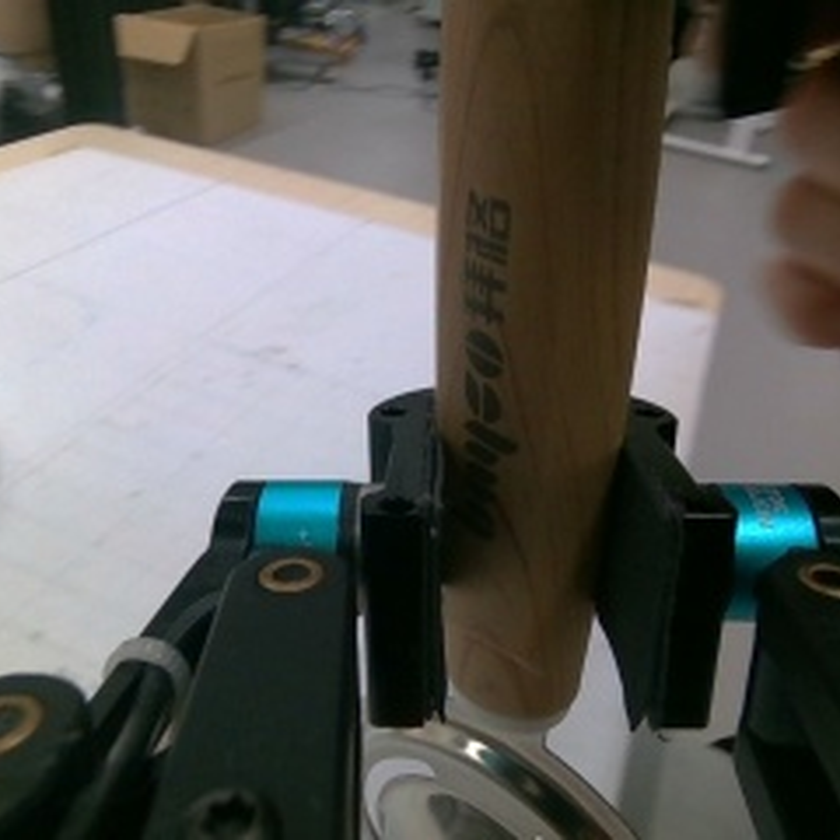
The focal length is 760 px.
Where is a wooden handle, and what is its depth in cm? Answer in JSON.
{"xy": [551, 61], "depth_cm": 7.4}
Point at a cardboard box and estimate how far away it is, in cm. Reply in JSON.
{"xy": [190, 47], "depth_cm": 232.7}
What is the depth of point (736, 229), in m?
2.394
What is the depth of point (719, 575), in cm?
7.7
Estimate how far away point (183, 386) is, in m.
0.359
